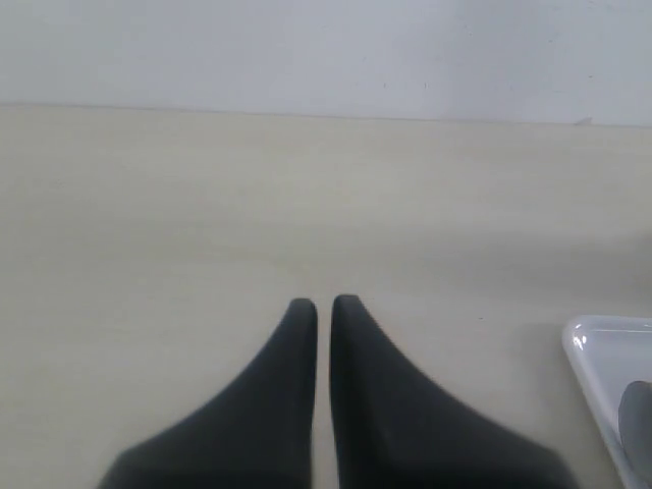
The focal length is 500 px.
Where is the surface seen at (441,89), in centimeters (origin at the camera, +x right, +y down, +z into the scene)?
(15.1, -17.0, 64.6)

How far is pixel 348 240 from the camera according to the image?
17.49 inches

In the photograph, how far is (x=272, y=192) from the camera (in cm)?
50.8

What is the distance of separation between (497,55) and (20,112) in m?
0.607

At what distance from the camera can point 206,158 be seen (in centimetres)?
56.4

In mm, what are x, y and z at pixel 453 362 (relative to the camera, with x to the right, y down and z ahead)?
(87, 94, 337)

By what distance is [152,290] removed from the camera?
1.263ft

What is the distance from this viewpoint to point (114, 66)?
637 mm

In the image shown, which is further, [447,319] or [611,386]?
[447,319]

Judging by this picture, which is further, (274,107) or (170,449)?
(274,107)

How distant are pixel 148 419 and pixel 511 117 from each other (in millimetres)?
569

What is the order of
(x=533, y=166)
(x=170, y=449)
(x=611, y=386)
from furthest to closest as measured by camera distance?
(x=533, y=166)
(x=611, y=386)
(x=170, y=449)

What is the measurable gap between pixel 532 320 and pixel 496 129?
347 mm

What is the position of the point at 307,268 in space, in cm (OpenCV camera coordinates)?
(-1.4, 3.8, 41.1)

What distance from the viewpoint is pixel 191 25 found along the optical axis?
1.989 ft

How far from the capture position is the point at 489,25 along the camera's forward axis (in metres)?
0.602

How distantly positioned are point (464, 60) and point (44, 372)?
0.550 m

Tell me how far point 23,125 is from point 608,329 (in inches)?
25.77

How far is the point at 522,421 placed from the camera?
302mm

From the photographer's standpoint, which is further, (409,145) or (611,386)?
(409,145)

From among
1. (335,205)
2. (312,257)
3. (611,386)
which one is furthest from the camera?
(335,205)

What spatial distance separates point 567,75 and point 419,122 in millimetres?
189

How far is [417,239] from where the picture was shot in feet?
1.472
